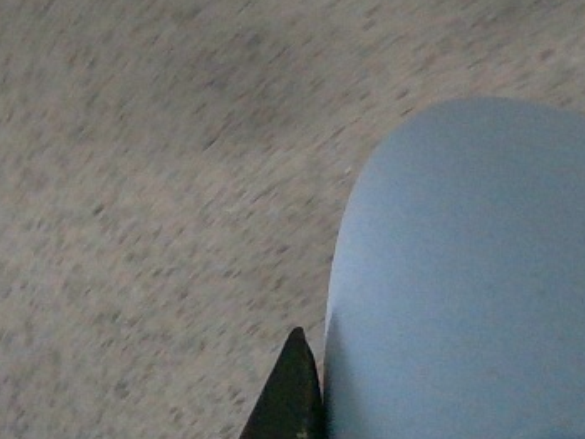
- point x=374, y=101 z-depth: 235 mm.
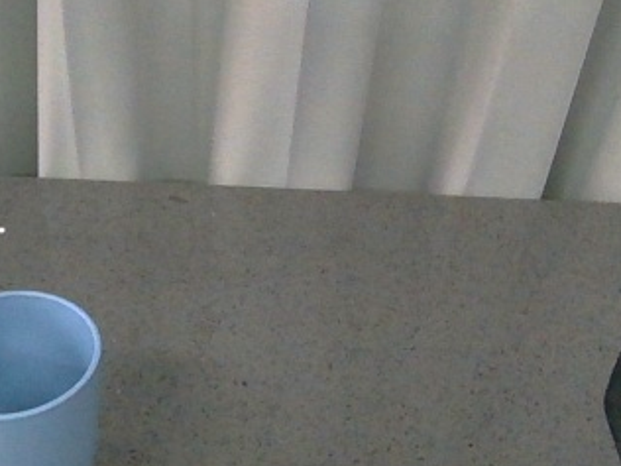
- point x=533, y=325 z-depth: 557 mm.
